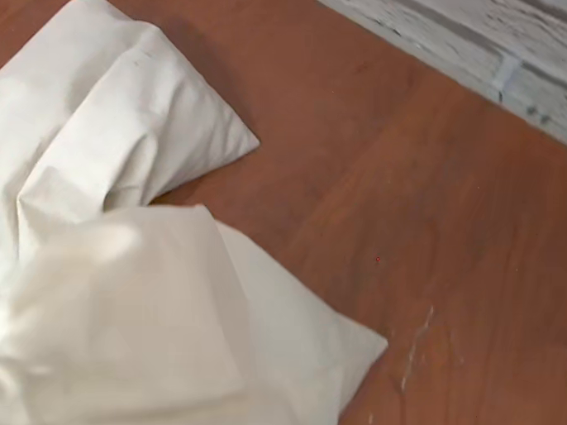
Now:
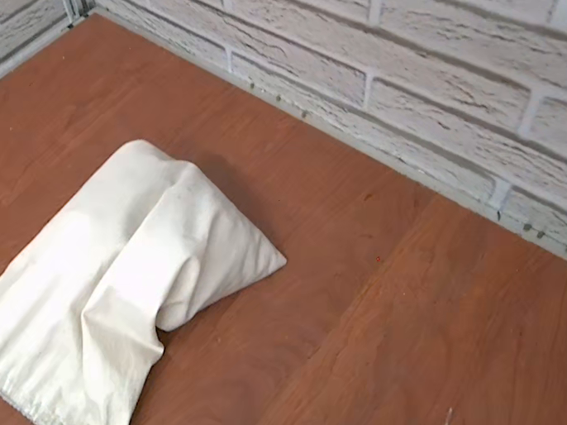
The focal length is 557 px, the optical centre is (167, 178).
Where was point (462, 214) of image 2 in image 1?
[460, 94]
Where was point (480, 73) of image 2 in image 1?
out of view
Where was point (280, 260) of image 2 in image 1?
[252, 141]
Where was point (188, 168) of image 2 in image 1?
[149, 30]
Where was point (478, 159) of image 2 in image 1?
[487, 31]
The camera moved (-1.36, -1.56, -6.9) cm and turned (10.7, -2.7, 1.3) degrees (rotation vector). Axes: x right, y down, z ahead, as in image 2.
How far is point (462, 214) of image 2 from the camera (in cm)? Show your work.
Match in image 1: (460, 94)
Lens distortion: small, but non-square pixels can throw off triangulation
Depth by eye ≈ 49.0 cm
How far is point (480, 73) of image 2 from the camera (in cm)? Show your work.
Match in image 1: out of view, so can't triangulate
Depth by eye ≈ 44.4 cm
